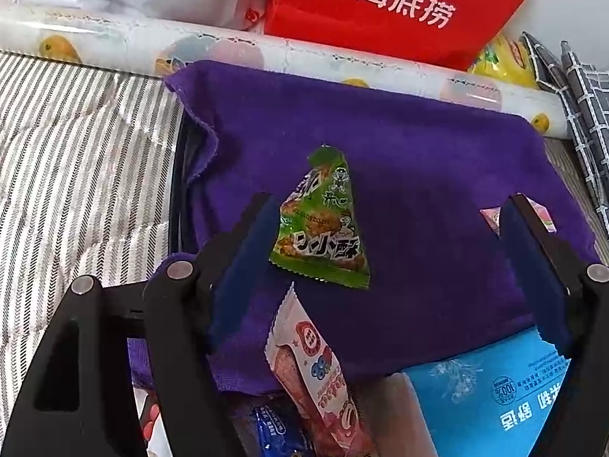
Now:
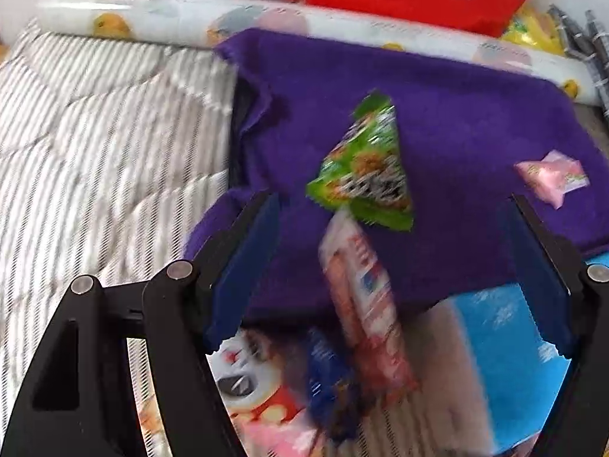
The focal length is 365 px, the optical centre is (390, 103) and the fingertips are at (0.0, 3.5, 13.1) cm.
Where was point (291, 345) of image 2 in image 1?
[243, 420]
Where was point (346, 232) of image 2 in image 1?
[295, 319]
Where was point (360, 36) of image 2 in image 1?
[320, 70]
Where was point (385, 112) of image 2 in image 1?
[340, 171]
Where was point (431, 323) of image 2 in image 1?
[386, 393]
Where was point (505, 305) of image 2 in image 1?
[463, 379]
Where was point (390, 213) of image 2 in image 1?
[345, 271]
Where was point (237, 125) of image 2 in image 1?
[183, 171]
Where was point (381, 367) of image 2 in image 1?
[337, 439]
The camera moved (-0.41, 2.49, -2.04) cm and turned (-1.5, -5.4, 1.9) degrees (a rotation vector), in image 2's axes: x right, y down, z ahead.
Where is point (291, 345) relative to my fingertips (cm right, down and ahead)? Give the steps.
Same point in image 1: (243, 420)
Lens distortion: too large to triangulate
Estimated depth ≈ 12.2 cm
Right of the camera ≈ -4.1 cm
Down from the camera ≈ 10.0 cm
From the fingertips = (right, down, depth) − fingertips = (-4.1, 10.0, 12.2) − (0.0, 3.5, 13.1) = (-4.1, 6.5, -0.9) cm
Between the fingers? no
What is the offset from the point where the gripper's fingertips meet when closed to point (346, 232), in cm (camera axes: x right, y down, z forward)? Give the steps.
Same point in image 1: (295, 319)
Lens distortion: too large to triangulate
Estimated depth ≈ 13.2 cm
Right of the camera ≈ -1.7 cm
Down from the camera ≈ 4.9 cm
From the fingertips = (right, down, depth) − fingertips = (-1.7, 4.9, 13.2) − (0.0, 3.5, 13.1) = (-1.7, 1.4, 0.1) cm
Between the fingers? maybe
